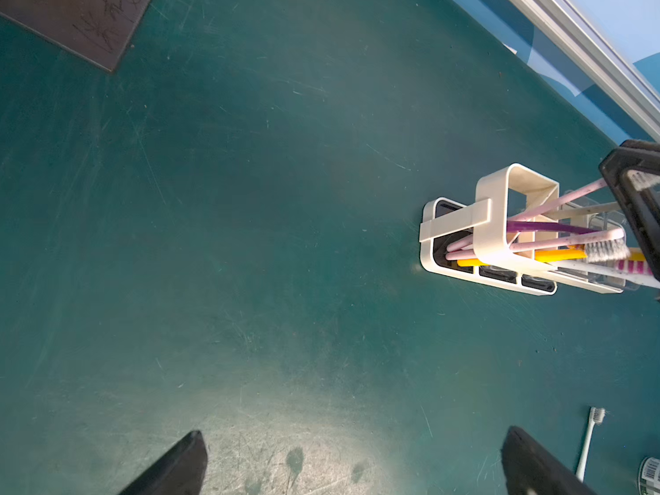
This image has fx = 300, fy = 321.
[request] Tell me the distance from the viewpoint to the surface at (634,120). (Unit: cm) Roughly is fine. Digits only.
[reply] 46
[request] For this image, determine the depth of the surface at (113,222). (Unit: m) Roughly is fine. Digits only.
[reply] 0.24
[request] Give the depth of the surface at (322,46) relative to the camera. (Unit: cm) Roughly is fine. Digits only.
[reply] 32
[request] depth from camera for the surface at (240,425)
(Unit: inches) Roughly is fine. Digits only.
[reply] 10
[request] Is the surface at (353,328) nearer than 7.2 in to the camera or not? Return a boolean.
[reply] False
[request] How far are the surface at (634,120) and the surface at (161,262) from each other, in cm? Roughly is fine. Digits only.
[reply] 69
